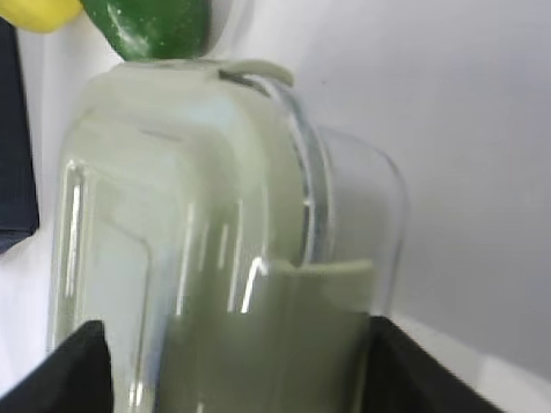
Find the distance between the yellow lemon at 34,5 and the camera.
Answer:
Looks like 27.6cm.
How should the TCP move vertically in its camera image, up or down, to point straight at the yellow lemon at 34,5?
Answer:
Go up to aim at the yellow lemon at 34,5.
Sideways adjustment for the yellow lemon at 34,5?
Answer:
About 9.1cm left.
